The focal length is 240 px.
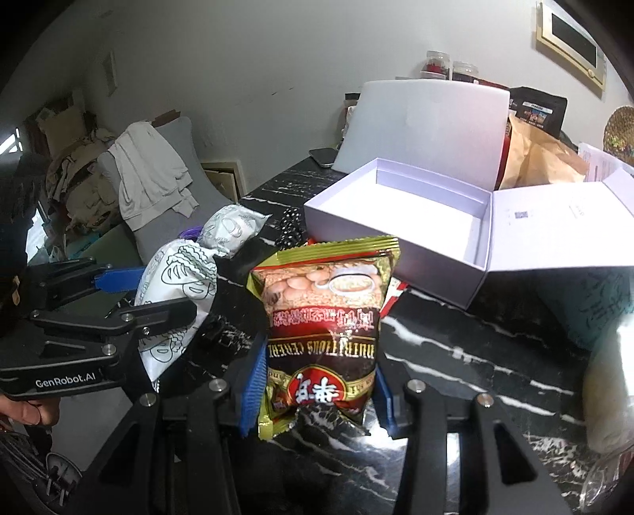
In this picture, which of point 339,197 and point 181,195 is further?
point 181,195

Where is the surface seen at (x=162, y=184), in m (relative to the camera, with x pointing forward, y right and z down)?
(0.784, -0.606, -0.358)

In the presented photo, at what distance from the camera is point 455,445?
0.14 meters

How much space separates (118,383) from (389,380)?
4.66 inches

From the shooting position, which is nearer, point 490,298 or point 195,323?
point 195,323

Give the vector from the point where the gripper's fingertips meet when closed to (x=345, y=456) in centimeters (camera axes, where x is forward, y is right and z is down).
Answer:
(1.9, 2.3, 10.5)

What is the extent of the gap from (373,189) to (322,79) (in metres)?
0.46

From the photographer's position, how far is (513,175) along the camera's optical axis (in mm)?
286

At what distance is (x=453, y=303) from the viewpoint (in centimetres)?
24.1

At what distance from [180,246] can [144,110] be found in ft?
5.58

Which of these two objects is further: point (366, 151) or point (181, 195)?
point (181, 195)

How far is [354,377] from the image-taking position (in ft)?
0.27

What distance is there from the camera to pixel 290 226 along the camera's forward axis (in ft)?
1.07

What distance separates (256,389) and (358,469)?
0.13 metres

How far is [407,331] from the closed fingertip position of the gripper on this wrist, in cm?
13.4

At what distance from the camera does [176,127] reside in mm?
789

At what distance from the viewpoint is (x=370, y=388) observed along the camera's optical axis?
86 millimetres

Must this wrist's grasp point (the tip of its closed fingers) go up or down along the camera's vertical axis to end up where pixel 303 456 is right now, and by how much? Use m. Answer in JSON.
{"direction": "down", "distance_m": 0.105}

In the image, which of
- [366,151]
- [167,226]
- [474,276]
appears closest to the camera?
[474,276]

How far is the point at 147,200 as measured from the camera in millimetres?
756

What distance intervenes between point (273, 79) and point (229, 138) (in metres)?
0.36

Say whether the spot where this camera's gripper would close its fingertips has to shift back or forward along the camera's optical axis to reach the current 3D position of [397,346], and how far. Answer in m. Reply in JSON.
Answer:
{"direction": "forward", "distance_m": 0.086}

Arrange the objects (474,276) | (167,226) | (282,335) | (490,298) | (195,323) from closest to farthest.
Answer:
(282,335) → (195,323) → (474,276) → (490,298) → (167,226)

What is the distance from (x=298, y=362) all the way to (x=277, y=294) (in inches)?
1.24

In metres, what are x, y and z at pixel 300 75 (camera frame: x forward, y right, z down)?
(0.579, -0.044, -0.629)

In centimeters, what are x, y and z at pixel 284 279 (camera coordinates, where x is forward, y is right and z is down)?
(11.1, -1.4, 0.3)

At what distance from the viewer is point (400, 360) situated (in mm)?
204
